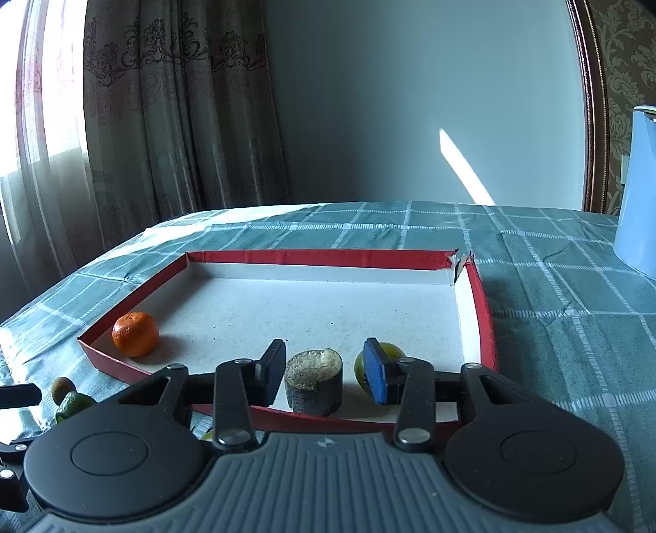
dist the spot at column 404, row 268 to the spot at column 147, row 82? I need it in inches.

37.8 in

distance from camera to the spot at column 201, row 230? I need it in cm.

55.7 cm

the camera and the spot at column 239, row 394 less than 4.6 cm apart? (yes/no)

No

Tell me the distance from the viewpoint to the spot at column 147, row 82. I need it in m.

0.707 m

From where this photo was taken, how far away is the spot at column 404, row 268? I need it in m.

0.291 m

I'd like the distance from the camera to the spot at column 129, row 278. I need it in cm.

39.6 cm

